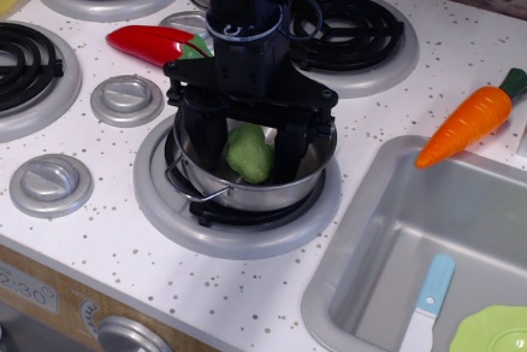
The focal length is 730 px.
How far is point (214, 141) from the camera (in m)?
0.455
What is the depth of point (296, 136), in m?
0.403
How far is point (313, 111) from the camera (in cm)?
41.2
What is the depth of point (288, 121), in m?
0.409
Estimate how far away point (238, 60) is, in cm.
38.4
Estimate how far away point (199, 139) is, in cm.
43.9
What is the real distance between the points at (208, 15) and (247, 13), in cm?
2.7
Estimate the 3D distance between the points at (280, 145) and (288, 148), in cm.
0.5
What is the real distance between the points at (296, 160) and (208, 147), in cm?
5.7
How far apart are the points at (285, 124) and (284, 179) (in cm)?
4.3
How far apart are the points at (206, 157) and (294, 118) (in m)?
0.070
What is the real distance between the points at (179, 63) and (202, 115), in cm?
3.3
